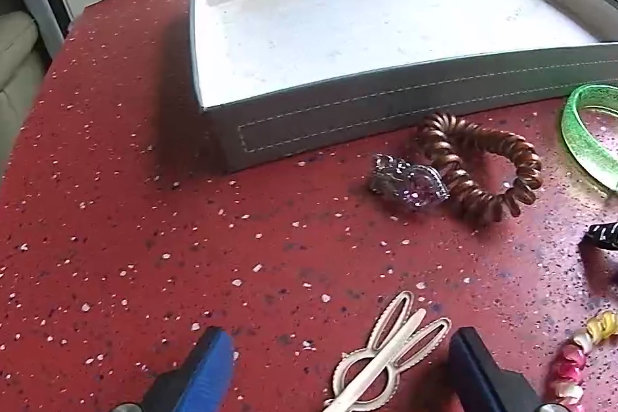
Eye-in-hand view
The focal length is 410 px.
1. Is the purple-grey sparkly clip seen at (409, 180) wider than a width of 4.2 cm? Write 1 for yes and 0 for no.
0
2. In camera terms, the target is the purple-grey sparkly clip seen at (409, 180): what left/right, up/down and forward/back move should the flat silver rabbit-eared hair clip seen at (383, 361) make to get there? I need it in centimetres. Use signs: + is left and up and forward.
[-1, +6, +3]
